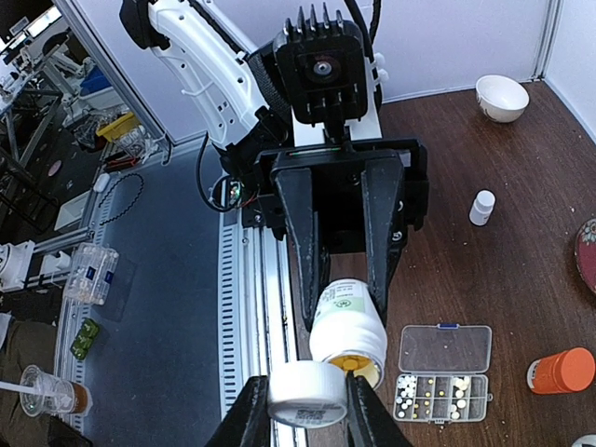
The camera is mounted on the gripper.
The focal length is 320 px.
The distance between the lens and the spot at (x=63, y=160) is 254.8 cm.
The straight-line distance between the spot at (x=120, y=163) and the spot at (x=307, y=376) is 89.1 cm.
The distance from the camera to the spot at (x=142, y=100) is 63.2 cm.
